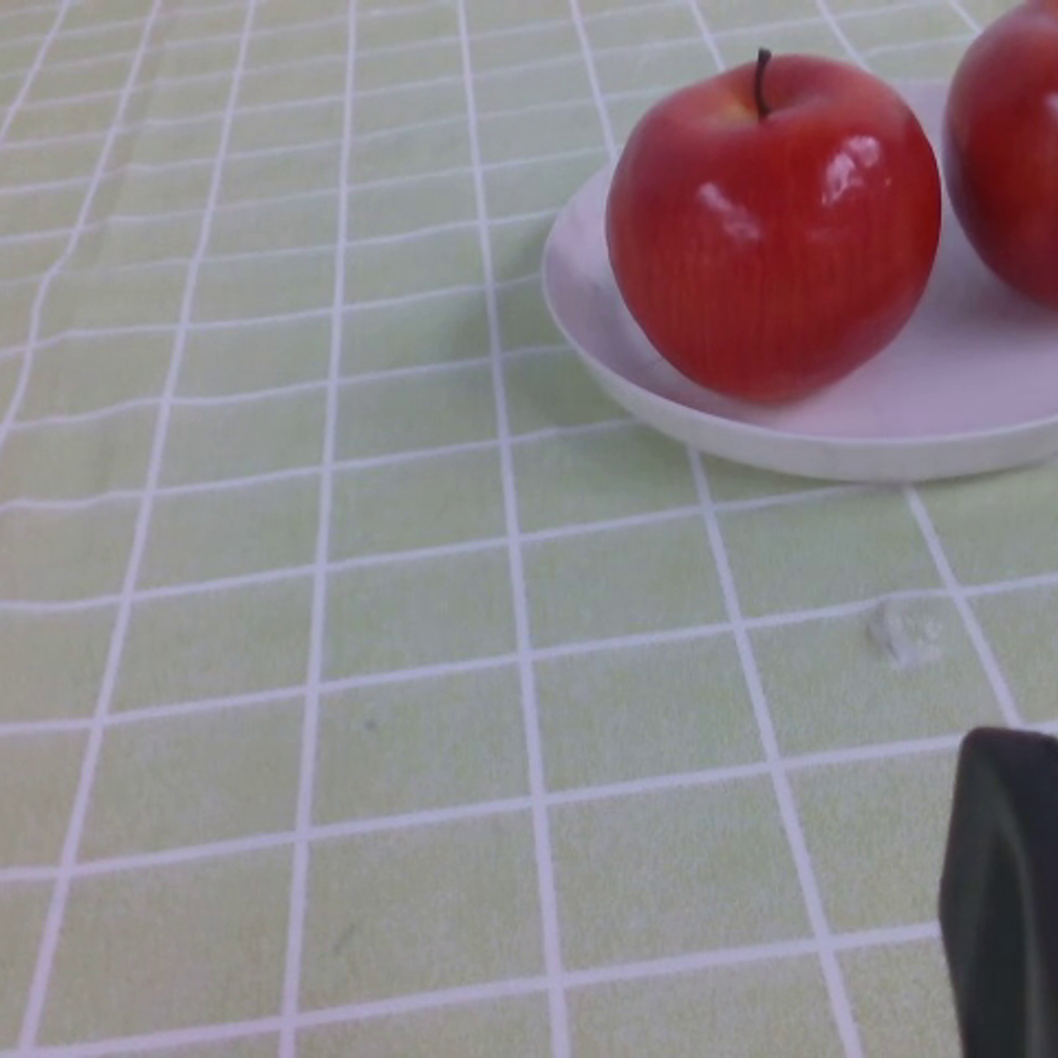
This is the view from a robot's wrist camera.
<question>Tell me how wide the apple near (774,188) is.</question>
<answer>8.0 cm</answer>
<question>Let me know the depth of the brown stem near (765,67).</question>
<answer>32.4 cm</answer>
